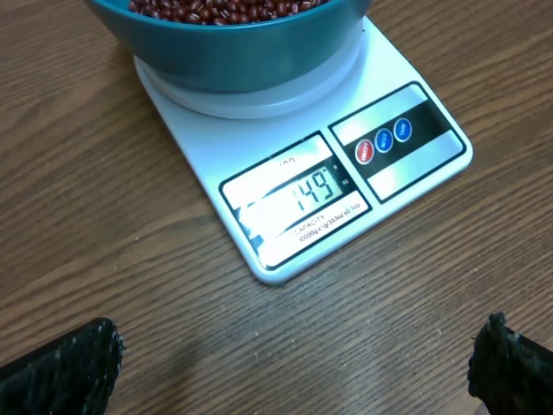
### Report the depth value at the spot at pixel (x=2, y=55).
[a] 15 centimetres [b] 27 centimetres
[b]

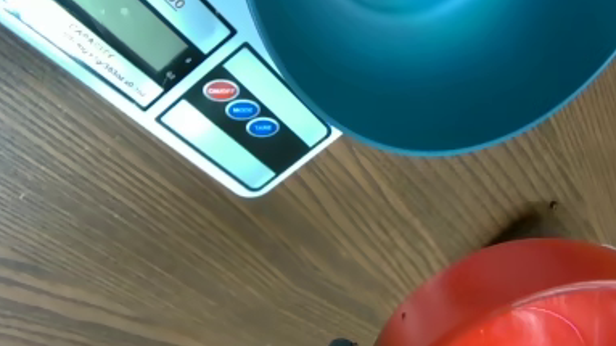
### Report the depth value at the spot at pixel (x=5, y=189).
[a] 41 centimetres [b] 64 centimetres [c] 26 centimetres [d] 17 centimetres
[c]

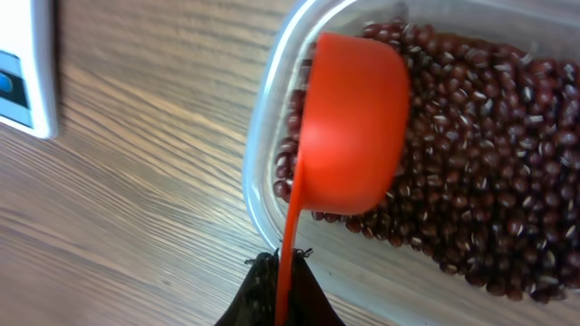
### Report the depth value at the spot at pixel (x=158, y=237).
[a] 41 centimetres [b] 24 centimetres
[b]

